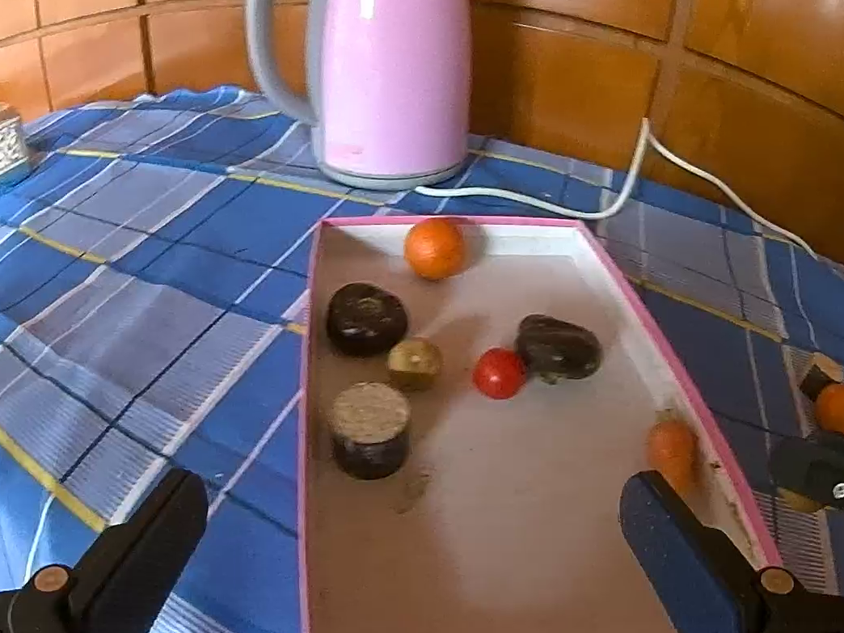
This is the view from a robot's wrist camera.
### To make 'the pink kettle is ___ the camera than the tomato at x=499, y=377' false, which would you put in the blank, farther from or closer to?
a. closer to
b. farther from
a

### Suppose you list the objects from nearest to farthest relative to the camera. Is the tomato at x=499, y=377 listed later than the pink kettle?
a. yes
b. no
b

